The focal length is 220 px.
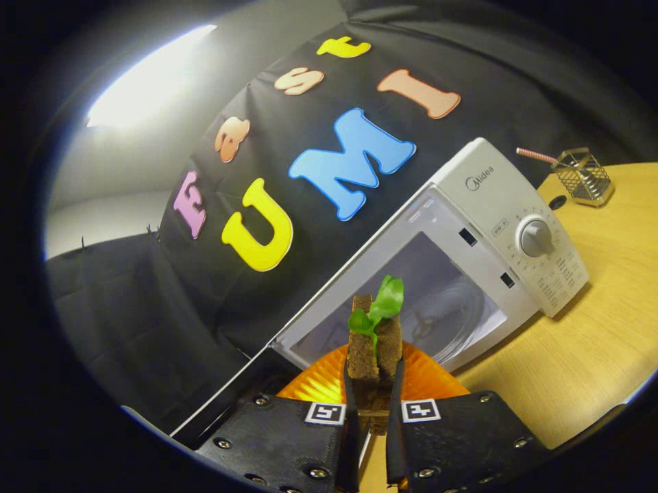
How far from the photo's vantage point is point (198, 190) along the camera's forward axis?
94.1 cm

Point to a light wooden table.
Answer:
(621,301)

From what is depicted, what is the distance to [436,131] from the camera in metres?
0.53

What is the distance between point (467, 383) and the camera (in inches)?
8.25

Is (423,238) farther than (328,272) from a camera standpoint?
No

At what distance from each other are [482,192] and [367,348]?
0.572 feet

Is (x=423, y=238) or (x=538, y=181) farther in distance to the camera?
(x=538, y=181)

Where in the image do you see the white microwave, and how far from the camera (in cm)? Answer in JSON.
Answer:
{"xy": [477, 233], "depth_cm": 18.2}

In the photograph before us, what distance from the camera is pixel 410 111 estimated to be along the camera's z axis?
544 mm

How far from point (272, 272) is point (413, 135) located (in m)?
0.72

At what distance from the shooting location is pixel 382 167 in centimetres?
61.4

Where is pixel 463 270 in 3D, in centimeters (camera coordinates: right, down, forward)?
(14.6, 3.0, 21.2)

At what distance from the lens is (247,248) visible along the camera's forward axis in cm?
85.3

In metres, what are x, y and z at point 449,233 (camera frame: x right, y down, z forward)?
(0.122, -0.016, 0.206)

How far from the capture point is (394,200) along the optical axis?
0.62 metres

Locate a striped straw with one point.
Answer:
[535,156]

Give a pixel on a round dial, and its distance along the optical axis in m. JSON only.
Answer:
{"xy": [535, 237], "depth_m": 0.143}

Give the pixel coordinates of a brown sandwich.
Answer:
(373,345)

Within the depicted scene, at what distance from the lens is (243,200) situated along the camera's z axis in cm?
83.1

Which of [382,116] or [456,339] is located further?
[382,116]

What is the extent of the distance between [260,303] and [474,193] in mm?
879

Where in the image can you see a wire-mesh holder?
(585, 177)

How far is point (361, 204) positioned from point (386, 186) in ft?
0.32
